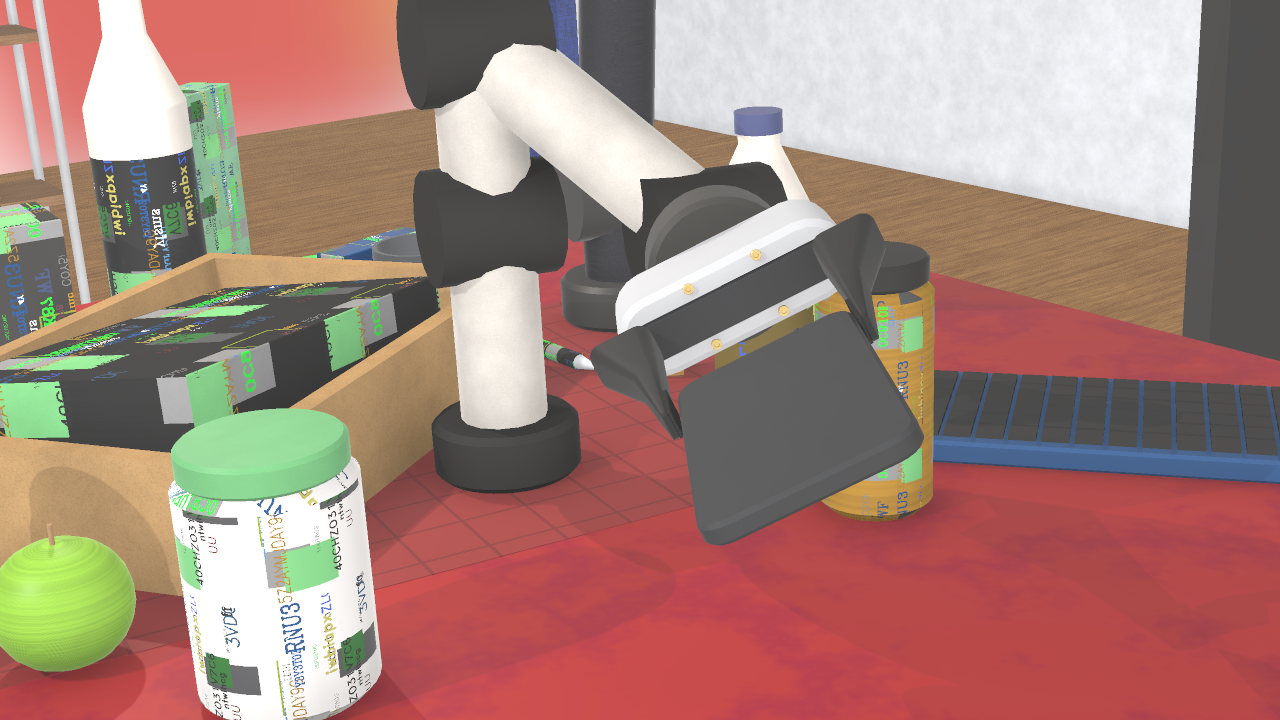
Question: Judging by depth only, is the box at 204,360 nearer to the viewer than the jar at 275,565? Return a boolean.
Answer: false

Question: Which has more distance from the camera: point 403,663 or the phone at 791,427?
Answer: Point 403,663 is deeper.

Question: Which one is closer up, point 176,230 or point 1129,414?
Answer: Point 1129,414, it seems.

